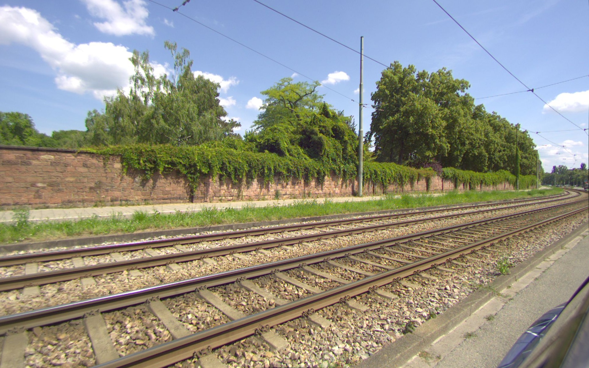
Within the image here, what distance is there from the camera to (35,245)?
608 cm

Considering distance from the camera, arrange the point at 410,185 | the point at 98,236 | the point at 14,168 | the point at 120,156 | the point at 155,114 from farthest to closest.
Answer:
the point at 410,185, the point at 155,114, the point at 120,156, the point at 14,168, the point at 98,236

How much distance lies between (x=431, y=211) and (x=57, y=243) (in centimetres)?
1495

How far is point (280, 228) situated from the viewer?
29.9 feet

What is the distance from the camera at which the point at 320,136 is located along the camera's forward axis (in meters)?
19.7

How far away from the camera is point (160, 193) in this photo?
1338 centimetres

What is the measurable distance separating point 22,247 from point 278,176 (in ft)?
42.0

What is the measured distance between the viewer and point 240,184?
1605 cm

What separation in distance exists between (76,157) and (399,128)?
33.5 metres

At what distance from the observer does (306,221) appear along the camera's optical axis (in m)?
10.8

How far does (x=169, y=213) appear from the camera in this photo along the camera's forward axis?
10534 millimetres

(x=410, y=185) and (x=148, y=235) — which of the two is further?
(x=410, y=185)

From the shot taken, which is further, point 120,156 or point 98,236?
point 120,156

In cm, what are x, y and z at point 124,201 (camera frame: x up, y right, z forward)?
(-81, -679, 1246)

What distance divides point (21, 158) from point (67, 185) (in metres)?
1.58

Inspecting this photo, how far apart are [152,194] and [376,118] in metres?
38.6

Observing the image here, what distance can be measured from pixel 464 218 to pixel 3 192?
56.4 ft

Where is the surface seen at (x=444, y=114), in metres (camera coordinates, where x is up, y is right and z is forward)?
(7.66, 18.63, 36.92)

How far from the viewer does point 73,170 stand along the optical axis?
11.3m

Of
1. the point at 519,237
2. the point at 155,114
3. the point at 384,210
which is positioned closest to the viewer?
the point at 519,237

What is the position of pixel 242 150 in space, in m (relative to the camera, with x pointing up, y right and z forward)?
(1.56, -2.61, 16.50)

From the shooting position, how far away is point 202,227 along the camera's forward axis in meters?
8.42

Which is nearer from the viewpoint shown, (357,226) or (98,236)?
(98,236)
